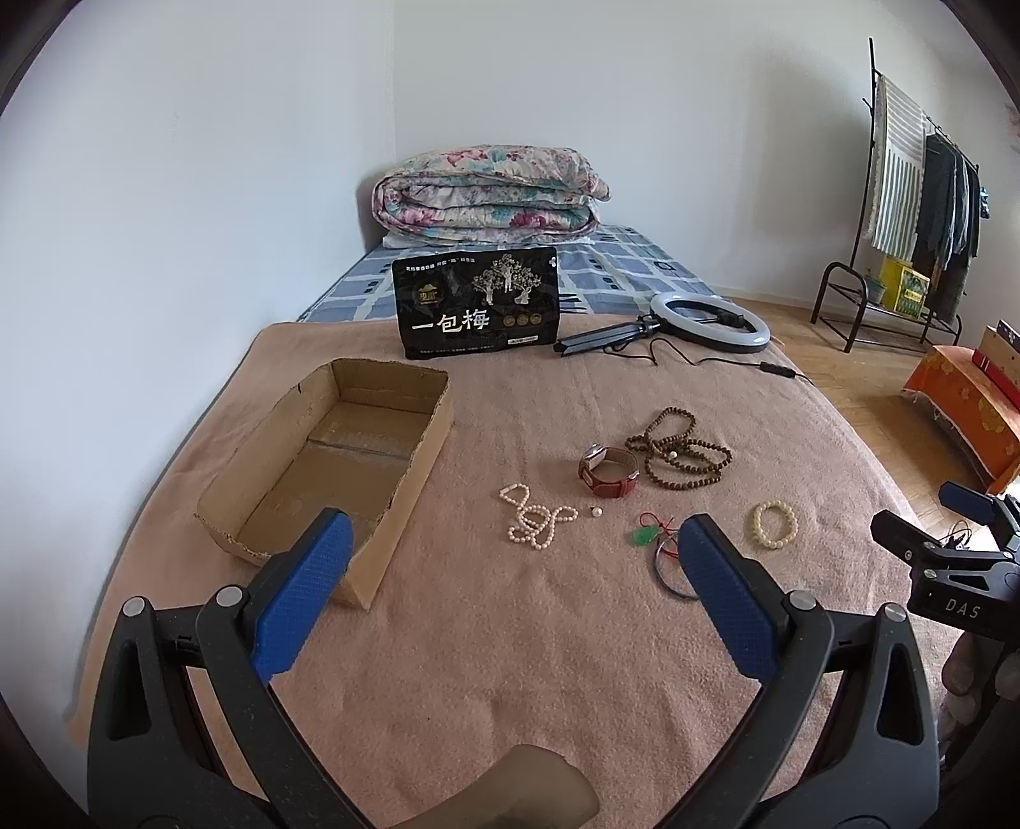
Input: The clothes rack at pixel x=841, y=289 or the brown cardboard box at pixel x=356, y=435, farther from camera?
Output: The clothes rack.
Input: Let me know the length of the black snack bag at pixel x=458, y=300. In cm, please.
Output: Approximately 23.5 centimetres.
Input: Let me know the depth of the black snack bag at pixel x=458, y=300. In cm, please.
Output: Approximately 54.2 centimetres.
